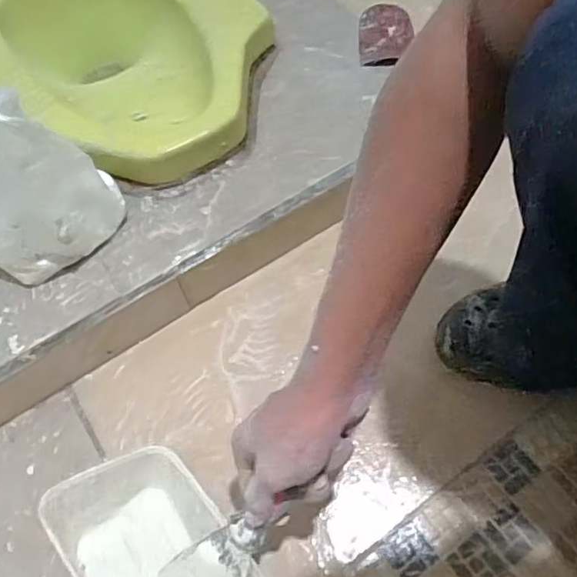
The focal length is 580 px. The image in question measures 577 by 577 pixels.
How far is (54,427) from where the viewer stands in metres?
0.588

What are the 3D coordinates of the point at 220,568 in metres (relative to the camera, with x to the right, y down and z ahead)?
(-0.055, 0.224, 0.462)

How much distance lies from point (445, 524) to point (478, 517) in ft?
0.104

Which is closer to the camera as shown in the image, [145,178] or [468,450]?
[468,450]

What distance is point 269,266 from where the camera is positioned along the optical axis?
2.177ft

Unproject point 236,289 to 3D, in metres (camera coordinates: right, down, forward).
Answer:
(-0.059, 0.001, 0.653)

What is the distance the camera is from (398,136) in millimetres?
369

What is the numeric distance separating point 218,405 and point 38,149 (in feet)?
0.984

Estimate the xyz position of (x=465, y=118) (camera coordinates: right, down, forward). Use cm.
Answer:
(10.8, -10.5, 35.4)

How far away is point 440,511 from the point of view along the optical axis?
537 millimetres

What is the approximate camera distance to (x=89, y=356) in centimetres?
60.6

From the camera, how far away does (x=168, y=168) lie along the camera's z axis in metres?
0.630

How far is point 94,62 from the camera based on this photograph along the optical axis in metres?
1.002

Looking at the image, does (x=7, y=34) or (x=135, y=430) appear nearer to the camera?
(x=135, y=430)

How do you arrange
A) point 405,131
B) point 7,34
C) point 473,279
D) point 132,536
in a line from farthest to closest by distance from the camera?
point 7,34 > point 473,279 > point 132,536 > point 405,131

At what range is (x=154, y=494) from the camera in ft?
1.729

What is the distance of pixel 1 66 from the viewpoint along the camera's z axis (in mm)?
689

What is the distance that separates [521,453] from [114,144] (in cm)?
52.8

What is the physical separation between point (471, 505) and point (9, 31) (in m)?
0.951

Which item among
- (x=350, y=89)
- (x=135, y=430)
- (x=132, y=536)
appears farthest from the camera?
(x=350, y=89)

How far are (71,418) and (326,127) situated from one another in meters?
0.433

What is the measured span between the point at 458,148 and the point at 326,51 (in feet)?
1.483
